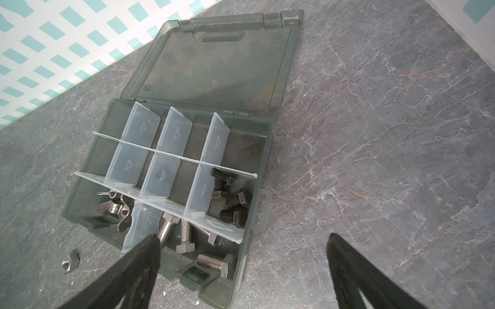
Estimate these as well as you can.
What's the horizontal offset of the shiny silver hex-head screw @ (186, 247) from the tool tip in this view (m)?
0.071 m to the left
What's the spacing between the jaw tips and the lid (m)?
0.305 m
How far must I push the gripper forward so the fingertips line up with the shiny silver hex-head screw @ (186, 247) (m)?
0.085 m
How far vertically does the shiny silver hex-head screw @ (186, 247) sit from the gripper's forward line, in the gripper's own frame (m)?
0.121 m down
